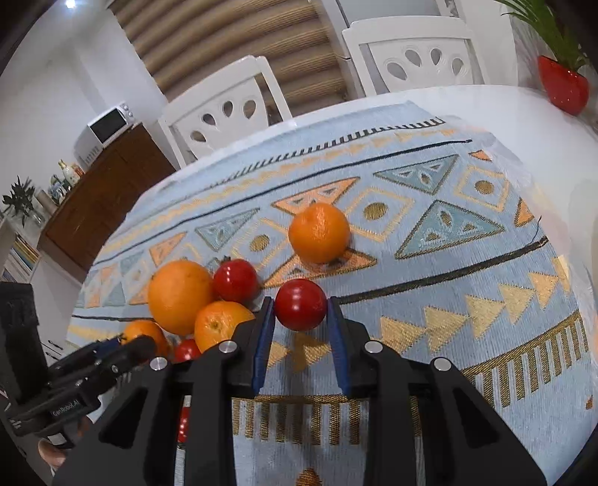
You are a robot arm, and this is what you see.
Which is further into the scene, the spot at pixel x=285, y=412 or the spot at pixel x=353, y=337?
The spot at pixel x=285, y=412.
I want the one farther from the camera, the spot at pixel x=250, y=413 or the spot at pixel x=116, y=131.
The spot at pixel x=116, y=131.
Is the gap between the camera and the spot at pixel x=488, y=204 smaller than 6 cm? (Y/N)
N.
